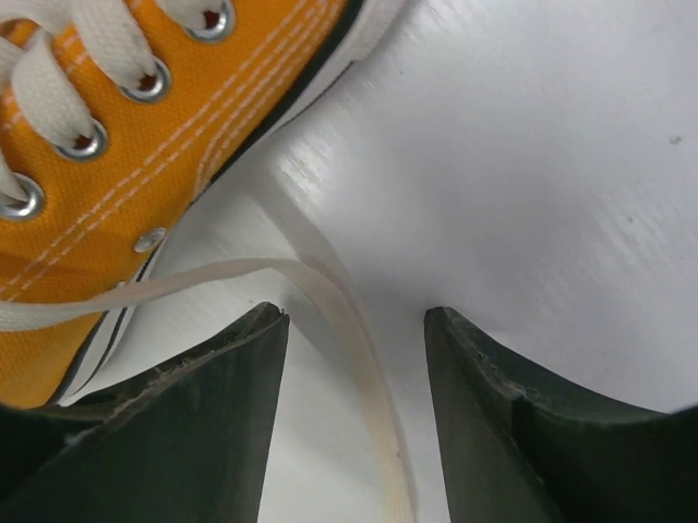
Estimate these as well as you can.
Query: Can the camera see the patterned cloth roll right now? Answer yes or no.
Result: No
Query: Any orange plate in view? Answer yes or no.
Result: No
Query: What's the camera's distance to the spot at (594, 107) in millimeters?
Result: About 117 mm
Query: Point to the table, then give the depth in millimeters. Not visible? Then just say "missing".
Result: (579, 163), 122 mm
